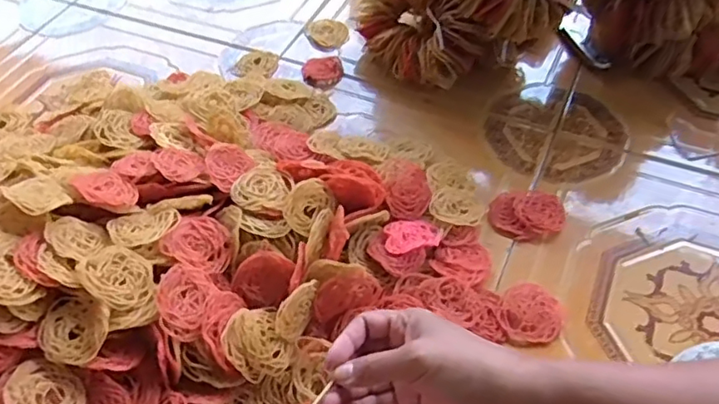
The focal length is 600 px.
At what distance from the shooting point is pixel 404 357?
1.248 ft

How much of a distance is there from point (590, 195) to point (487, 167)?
120mm

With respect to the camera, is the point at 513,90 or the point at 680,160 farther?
the point at 513,90

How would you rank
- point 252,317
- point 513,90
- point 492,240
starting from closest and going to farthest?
point 252,317
point 492,240
point 513,90

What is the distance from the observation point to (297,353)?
539 mm

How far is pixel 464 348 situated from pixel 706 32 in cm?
60.2

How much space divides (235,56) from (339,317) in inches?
19.02

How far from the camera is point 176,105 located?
0.721 metres

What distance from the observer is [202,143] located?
0.655 meters

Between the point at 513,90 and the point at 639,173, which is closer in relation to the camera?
the point at 639,173

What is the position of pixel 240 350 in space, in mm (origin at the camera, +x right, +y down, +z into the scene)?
(-102, 127, 508)

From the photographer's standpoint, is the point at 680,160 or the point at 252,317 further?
the point at 680,160

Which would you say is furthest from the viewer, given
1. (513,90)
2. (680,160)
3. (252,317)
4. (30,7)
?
(30,7)

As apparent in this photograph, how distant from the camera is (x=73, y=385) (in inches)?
19.21

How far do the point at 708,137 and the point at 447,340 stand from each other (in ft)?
1.735

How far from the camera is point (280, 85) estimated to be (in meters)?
0.808

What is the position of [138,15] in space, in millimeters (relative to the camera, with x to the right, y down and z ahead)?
(-360, -305, 974)

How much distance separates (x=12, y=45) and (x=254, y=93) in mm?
448

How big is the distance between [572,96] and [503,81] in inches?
3.69

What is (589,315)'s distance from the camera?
58.3cm

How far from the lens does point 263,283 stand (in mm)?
564

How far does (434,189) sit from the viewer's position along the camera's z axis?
66.5cm

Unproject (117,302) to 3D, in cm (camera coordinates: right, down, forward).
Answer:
(-20.1, 8.3, 49.6)
